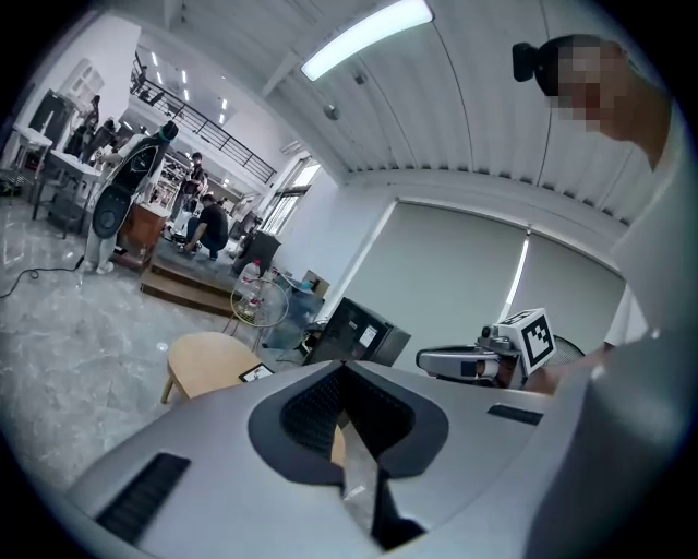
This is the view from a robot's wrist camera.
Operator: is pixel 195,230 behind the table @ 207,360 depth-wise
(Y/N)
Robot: Y.
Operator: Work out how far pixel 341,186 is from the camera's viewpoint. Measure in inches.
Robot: Approximately 112.9 in.
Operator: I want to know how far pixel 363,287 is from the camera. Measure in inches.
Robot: Approximately 82.9 in.
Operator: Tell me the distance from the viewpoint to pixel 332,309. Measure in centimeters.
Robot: Approximately 216.3 cm.
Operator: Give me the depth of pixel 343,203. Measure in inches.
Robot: Approximately 104.9 in.
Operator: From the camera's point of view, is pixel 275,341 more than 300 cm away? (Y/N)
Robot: N.
